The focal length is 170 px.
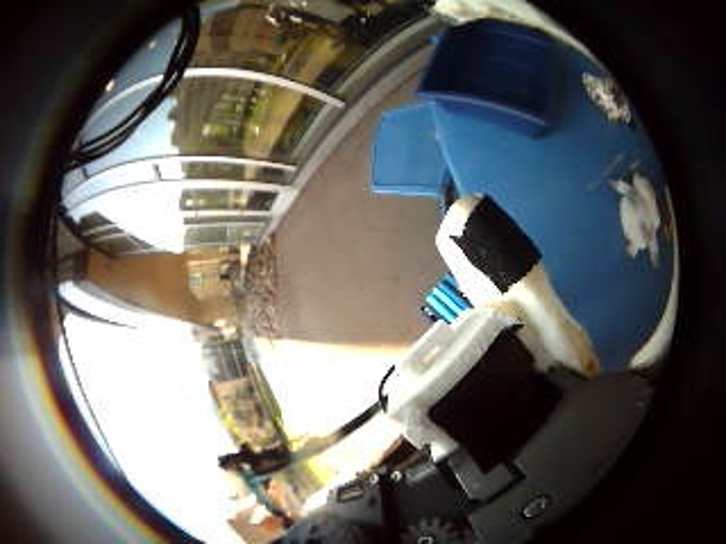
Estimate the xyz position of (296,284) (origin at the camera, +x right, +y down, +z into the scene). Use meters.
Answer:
(-1.133, 0.302, 2.888)

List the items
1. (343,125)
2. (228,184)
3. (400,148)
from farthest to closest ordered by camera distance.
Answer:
(228,184), (343,125), (400,148)

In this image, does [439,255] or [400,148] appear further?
[439,255]

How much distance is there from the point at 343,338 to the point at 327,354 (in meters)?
0.575

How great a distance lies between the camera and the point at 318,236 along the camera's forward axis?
2.173 meters

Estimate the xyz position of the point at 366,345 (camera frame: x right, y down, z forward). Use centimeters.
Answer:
(5.3, 79.0, 164.0)

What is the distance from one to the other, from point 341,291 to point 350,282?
208mm

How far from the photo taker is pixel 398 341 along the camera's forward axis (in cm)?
134.8

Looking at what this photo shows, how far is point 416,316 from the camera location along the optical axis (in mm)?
1218

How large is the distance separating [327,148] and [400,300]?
1.812 m

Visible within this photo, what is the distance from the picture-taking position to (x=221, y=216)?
2.689 metres

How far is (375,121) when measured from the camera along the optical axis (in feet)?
4.247

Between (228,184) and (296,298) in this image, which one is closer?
(228,184)

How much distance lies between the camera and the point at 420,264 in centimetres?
116.7

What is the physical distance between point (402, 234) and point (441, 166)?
2.284ft

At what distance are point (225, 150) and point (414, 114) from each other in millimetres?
2097

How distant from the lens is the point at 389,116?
27.36 inches

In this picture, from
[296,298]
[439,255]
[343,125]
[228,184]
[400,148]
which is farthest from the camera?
[296,298]

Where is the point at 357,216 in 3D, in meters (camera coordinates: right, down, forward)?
(-0.036, -0.484, 1.603)

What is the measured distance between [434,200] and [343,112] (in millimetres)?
1233

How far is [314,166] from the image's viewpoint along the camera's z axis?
6.523 ft

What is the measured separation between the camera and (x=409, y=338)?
4.148 feet

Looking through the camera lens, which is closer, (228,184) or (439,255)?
(439,255)
